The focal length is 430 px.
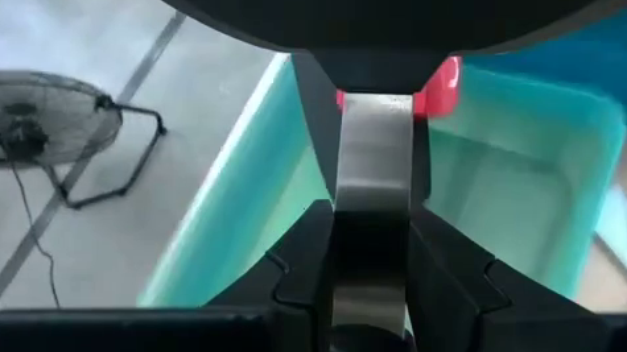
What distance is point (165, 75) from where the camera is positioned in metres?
1.671

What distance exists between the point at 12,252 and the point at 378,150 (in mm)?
1892

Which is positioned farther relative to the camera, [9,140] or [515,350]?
[9,140]

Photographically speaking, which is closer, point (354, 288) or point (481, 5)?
point (481, 5)

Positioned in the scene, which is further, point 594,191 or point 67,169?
point 67,169

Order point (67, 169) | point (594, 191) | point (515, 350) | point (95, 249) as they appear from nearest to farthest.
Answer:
point (515, 350) < point (594, 191) < point (95, 249) < point (67, 169)

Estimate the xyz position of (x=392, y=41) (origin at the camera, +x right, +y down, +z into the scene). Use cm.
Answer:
(1.4, -2.4, 7.5)

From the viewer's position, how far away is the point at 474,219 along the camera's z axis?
0.247 m

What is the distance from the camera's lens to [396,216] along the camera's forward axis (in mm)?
91

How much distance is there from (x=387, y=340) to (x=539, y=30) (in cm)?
6.6

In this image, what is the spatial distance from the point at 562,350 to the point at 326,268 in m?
0.042

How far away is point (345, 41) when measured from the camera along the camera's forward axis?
77 millimetres

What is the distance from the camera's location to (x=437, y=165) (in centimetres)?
26.7

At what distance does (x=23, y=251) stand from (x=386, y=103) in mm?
1838

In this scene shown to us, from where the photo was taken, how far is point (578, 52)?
0.211 metres

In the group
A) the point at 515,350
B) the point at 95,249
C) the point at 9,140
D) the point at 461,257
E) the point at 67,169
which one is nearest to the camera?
the point at 515,350

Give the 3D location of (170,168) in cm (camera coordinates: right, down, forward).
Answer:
(-48.1, -2.8, 146.8)

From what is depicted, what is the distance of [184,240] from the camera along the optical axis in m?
0.254

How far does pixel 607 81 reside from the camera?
0.715 ft

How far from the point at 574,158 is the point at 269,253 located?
0.225m

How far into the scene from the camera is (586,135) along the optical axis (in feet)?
0.692

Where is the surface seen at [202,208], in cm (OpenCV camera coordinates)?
(-6.6, 2.0, 26.1)

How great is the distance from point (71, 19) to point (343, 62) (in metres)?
2.442
